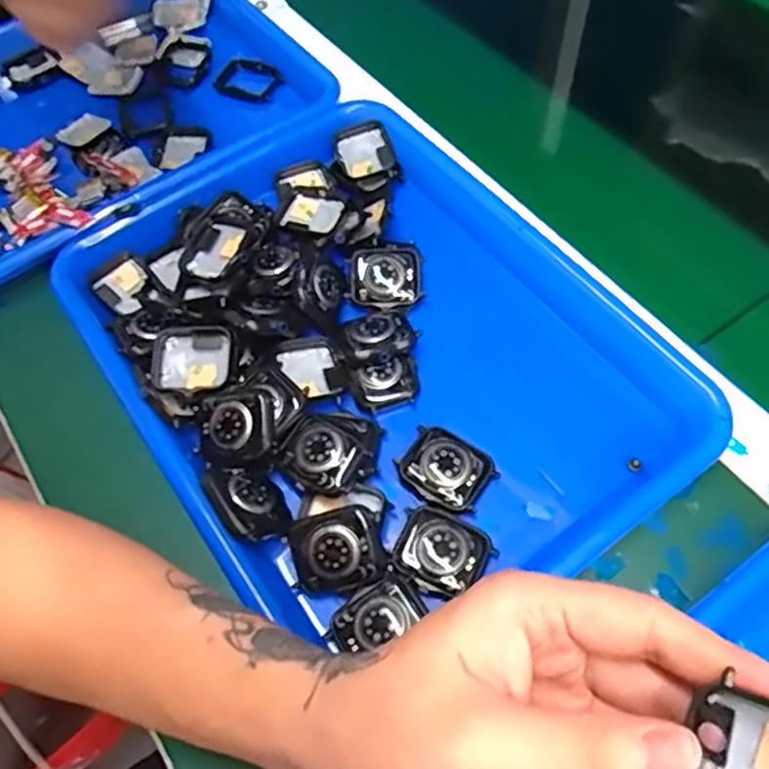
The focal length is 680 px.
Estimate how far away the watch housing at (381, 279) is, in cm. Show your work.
Endpoints: (350, 276), (421, 276)
Real span ≈ 4.3 cm
Span in pixels = 421 - 350 = 71 px
Depth = focal length × real span / span in pixels = 680 × 4.3 / 71 = 41.2 cm
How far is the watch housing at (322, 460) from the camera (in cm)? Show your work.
Endpoints: (276, 455), (376, 455)
Real span ≈ 5.0 cm
Span in pixels = 376 - 276 = 100 px
Depth = focal length × real span / span in pixels = 680 × 5.0 / 100 = 34.0 cm
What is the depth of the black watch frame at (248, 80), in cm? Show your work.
Endpoints: (220, 72), (277, 87)
Real span ≈ 4.6 cm
Span in pixels = √((277 - 220)² + (87 - 72)²) = 59 px
Depth = focal length × real span / span in pixels = 680 × 4.6 / 59 = 53.0 cm
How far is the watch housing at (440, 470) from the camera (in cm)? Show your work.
Endpoints: (409, 447), (480, 495)
Real span ≈ 4.4 cm
Span in pixels = √((480 - 409)² + (495 - 447)²) = 86 px
Depth = focal length × real span / span in pixels = 680 × 4.4 / 86 = 34.8 cm
